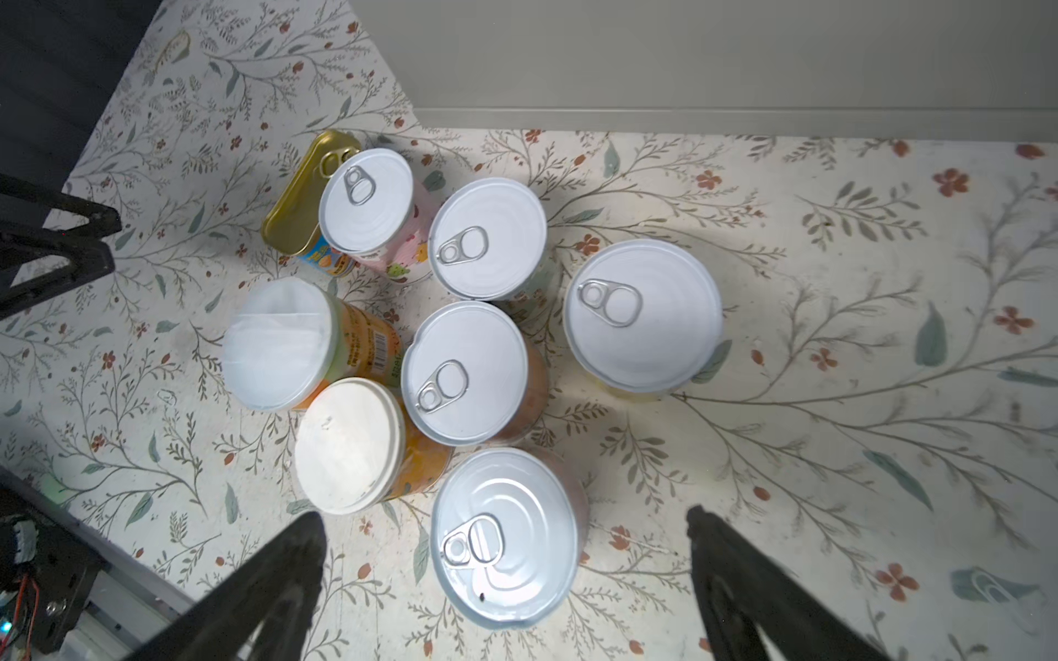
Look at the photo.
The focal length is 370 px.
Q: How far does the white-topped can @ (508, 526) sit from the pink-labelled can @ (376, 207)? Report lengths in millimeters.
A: 202 mm
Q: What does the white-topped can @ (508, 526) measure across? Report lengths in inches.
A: 3.0 in
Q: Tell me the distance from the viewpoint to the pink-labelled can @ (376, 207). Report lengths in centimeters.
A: 25.3 cm
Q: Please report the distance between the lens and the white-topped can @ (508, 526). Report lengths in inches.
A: 7.1 in
